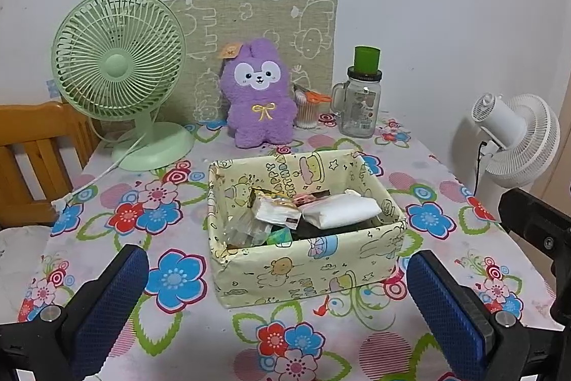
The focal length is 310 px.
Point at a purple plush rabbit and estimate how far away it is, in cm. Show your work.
Location: (257, 98)
Endpoints: (226, 100), (292, 87)
Apparent size = √((292 − 226)² + (100 − 87)²) = 67 px
Physical size ≈ 13.3 cm
Distance = focal length × physical size / apparent size = 310 × 13.3 / 67 = 61.5 cm
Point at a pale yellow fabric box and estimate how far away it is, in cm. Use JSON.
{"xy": [306, 263], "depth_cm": 27.7}
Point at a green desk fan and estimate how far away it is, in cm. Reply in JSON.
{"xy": [120, 68], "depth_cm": 40.0}
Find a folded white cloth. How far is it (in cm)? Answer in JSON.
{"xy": [342, 210], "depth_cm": 31.4}
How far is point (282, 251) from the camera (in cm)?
26.4
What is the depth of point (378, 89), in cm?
60.0
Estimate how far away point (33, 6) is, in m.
0.479
